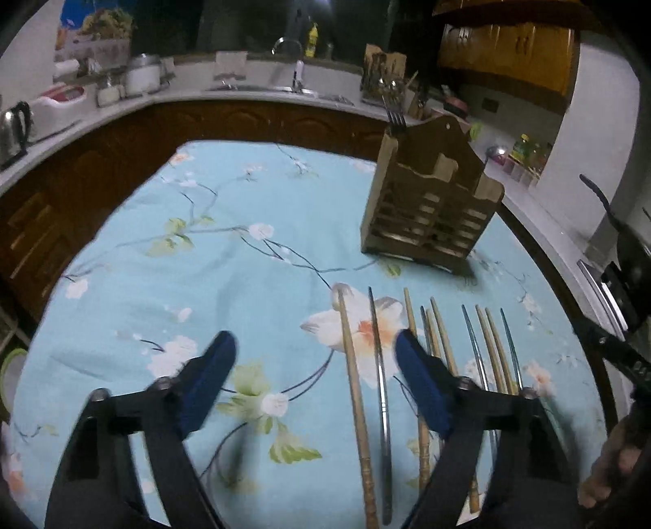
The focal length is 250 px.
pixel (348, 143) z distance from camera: 116.3cm
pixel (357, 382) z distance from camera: 18.2cm
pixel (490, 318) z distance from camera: 25.6cm
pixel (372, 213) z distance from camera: 27.4cm
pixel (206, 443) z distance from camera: 12.7cm
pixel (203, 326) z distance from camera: 19.2cm
